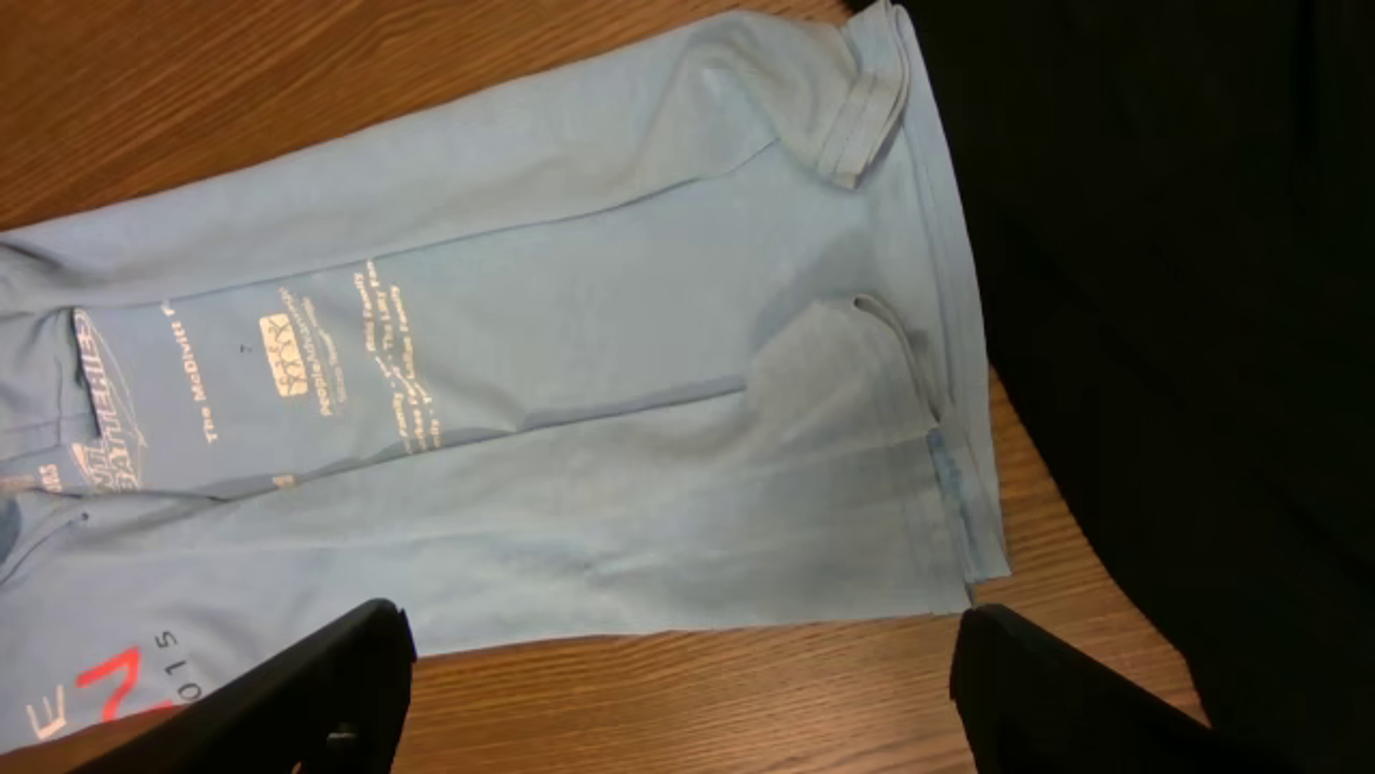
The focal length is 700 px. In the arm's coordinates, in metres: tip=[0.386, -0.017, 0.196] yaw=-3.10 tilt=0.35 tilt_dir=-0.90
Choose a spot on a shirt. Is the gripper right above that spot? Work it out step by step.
Shirt: at (538, 431)
Going straight down, the gripper lands at: (785, 397)
Offset right in the picture ≈ -0.111 m
Offset up in the picture ≈ -0.021 m
Picture right, in the arm's axes = (cos(yaw), sin(yaw)) = (cos(-3.10), sin(-3.10)) = (-0.999, -0.042)
Picture up, in the arm's axes = (-sin(yaw), cos(yaw)) = (0.042, -0.999)
Move = offset right × picture right + offset up × picture up = -0.111 × (-0.999, -0.042) + (-0.021) × (0.042, -0.999) = (0.110, 0.026) m
Goal = tip + move = (0.386, -0.017) + (0.110, 0.026) = (0.496, 0.009) m
Distance to move = √(0.110² + 0.026²) = 0.113 m
Lined up (within 0.02 m)? 0.113 ≥ 0.02, so no
